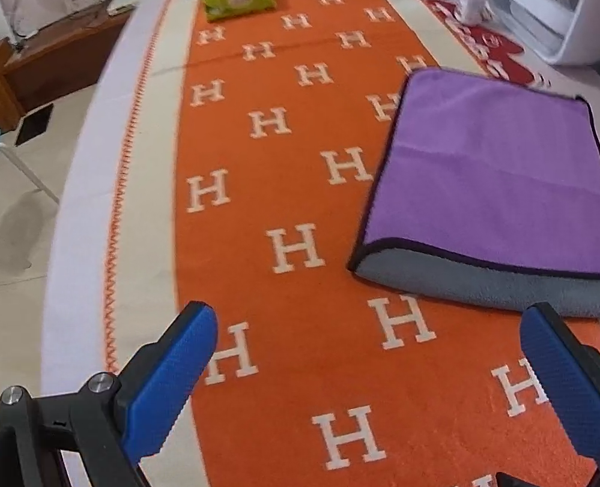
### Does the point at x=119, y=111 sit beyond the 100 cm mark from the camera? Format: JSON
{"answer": false}

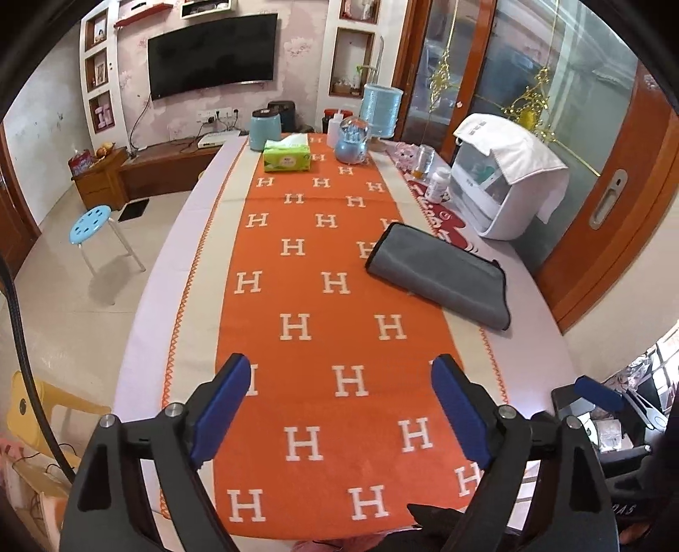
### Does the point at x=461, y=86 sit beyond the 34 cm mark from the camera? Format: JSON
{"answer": true}

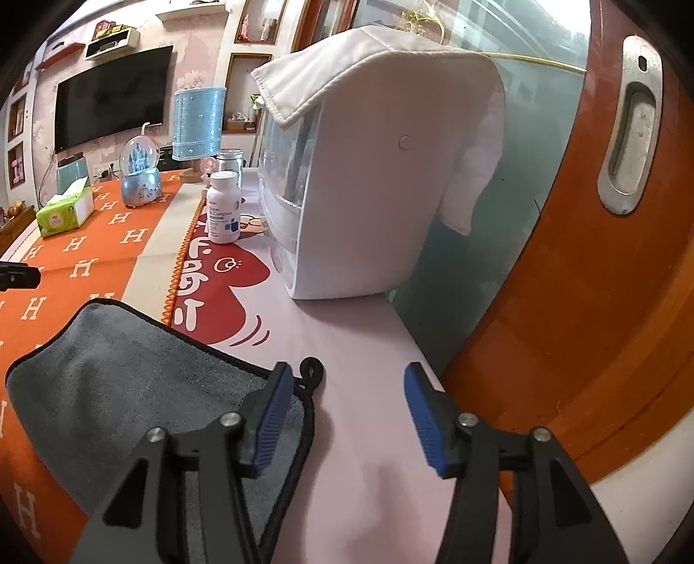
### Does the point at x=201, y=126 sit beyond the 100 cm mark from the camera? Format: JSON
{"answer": false}

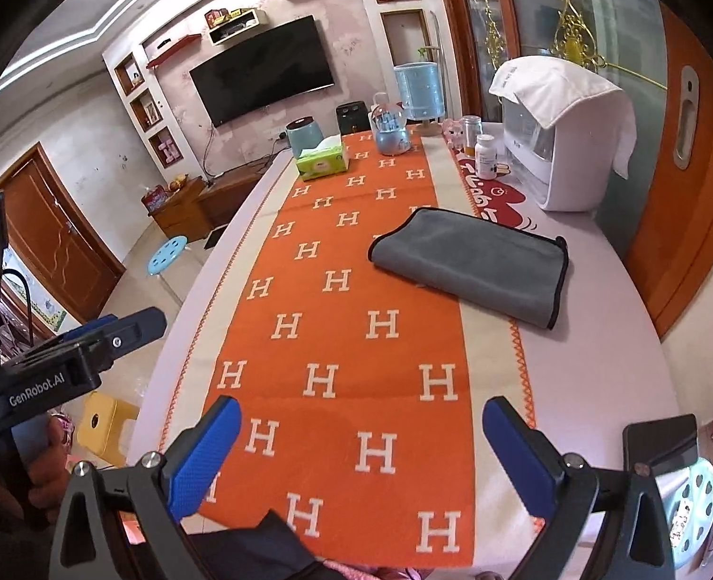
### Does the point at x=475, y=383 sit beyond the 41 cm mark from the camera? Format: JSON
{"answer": false}

